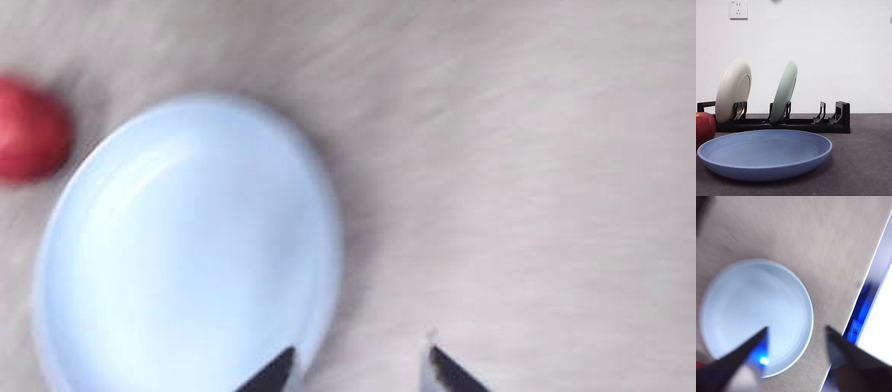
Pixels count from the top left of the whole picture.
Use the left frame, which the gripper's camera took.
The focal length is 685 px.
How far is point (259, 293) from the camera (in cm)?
38.1
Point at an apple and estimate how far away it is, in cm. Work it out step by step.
Location: (3, 126)
Edges: (0, 183), (10, 72)
Apparent span = √((10 - 0)² + (183 - 72)²) = 111 px
True span ≈ 7.0 cm
Distance = focal length · true span / apparent span = 685 · 7.0 / 111 = 43.2 cm
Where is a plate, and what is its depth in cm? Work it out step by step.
Location: (186, 262)
Edges: (35, 339), (331, 187)
Apparent span = √((331 - 35)² + (339 - 187)²) = 333 px
True span ≈ 19.6 cm
Distance = focal length · true span / apparent span = 685 · 19.6 / 333 = 40.3 cm
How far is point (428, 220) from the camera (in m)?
0.35
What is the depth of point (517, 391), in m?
0.32
